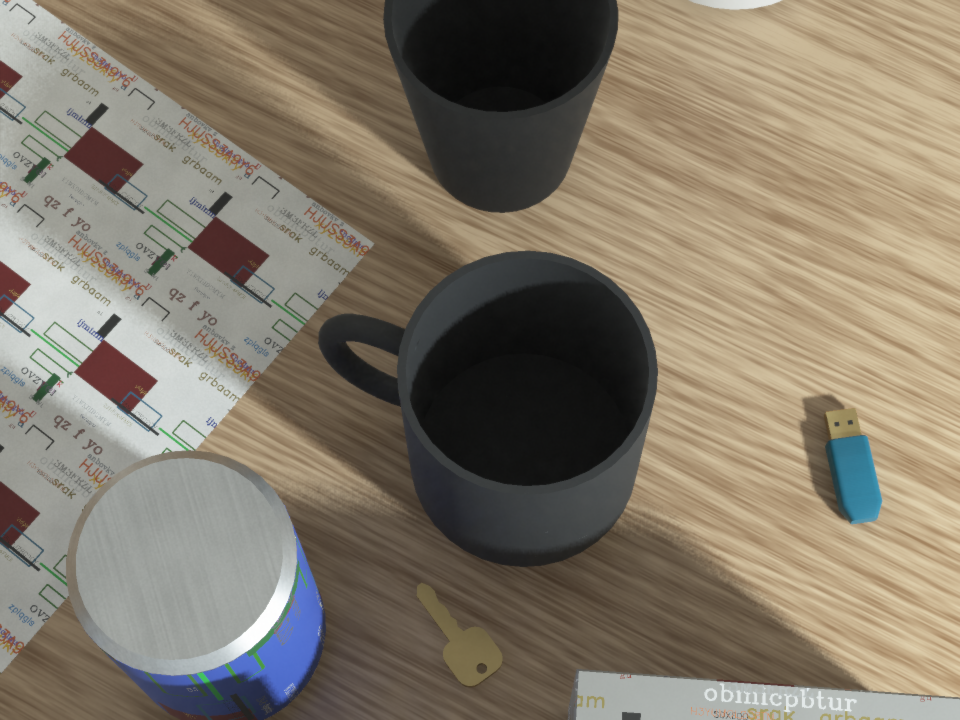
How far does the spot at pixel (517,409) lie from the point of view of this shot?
The spot at pixel (517,409) sits 69.3 cm from the camera.
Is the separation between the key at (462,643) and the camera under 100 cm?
Yep.
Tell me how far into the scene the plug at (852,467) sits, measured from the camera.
The distance between the lens and the plug at (852,467) is 67.8 cm.
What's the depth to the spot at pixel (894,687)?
Seen from the camera, the spot at pixel (894,687) lies at a depth of 65.7 cm.
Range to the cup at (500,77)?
The camera depth at the cup at (500,77) is 74.0 cm.
